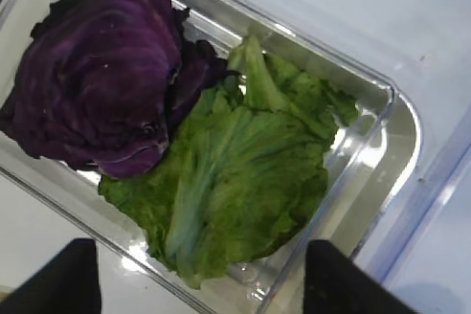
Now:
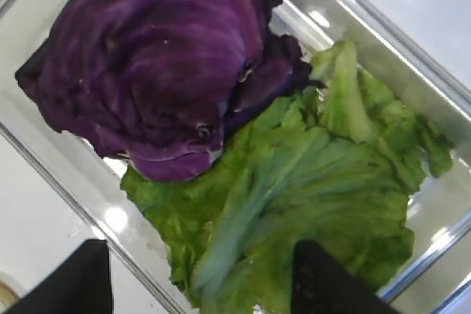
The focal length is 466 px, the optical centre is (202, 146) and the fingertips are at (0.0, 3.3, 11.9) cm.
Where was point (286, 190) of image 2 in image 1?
[227, 162]
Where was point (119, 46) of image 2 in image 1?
[68, 77]
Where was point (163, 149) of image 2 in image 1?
[121, 151]
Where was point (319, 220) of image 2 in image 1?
[257, 180]
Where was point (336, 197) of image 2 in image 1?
[267, 158]
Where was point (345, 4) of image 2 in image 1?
[239, 8]
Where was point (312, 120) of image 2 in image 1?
[235, 102]
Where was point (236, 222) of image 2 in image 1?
[191, 196]
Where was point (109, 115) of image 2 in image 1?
[73, 134]
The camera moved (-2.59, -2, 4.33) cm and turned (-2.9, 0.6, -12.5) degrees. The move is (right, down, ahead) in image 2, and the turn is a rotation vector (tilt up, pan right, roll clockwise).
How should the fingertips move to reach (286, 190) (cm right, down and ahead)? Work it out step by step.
In image 1: (227, 162)
Lens distortion: small
Corrected for the turn = (227, 162) rotated by (2.9, -0.6, 12.5) degrees = (221, 143)
Disparity in x = 221 - 286 = -65 px
Pixels from centre = 221 - 202 = 19 px
Depth = (focal length * move right - pixels from centre * move ahead) / disparity = (466 * (-2.59) - 19 * 4.33) / (-65) = (-1206.94 - 82.27) / (-65) = -1289.21 / (-65) = 19.8 cm
Right of the camera = (x - centre x) * depth / focal length = (286 - 202) * 19.8 / 466 = 3.6 cm
Down from the camera = (y - centre y) * depth / focal length = (190 - 146) * 19.8 / 466 = 1.9 cm
Offset = (right, down, depth) - fingertips = (3.6, 1.9, 19.8) - (0.0, 3.3, 11.9) = (3.6, -1.4, 7.9) cm
Between the fingers? no
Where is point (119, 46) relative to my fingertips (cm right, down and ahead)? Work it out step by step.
In image 1: (68, 77)
Lens distortion: small
Corrected for the turn = (68, 77) rotated by (2.9, -0.6, 12.5) degrees = (82, 24)
Disparity in x = 82 - 119 = -37 px
Pixels from centre = 82 - 202 = -120 px
Depth = (focal length * move right - pixels from centre * move ahead) / disparity = (466 * (-2.59) - (-120) * 4.33) / (-37) = (-1206.94 - (-519.6)) / (-37) = -687.34 / (-37) = 18.6 cm
Right of the camera = (x - centre x) * depth / focal length = (119 - 202) * 18.6 / 466 = -3.3 cm
Down from the camera = (y - centre y) * depth / focal length = (46 - 146) * 18.6 / 466 = -4.0 cm
Offset = (right, down, depth) - fingertips = (-3.3, -4.0, 18.6) - (0.0, 3.3, 11.9) = (-3.3, -7.3, 6.7) cm
Between the fingers? no
